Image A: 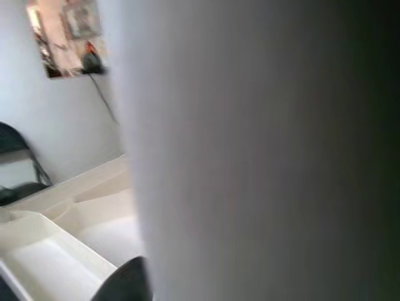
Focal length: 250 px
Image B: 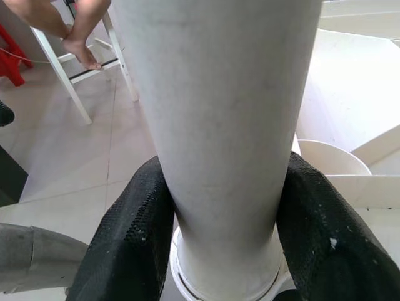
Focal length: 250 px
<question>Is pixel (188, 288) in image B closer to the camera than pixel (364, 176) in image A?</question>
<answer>no</answer>
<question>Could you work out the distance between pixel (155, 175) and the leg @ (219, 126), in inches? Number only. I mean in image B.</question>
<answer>1.1</answer>
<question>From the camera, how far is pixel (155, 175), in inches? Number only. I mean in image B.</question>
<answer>2.8</answer>
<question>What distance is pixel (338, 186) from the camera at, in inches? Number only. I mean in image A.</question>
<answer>2.5</answer>
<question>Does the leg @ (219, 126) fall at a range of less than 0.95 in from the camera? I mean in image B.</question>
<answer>no</answer>
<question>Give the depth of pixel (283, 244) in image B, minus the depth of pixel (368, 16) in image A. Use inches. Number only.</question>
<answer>1.0</answer>
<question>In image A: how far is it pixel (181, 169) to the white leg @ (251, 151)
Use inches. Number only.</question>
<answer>0.8</answer>
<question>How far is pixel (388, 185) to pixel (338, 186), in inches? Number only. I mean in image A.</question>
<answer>0.5</answer>
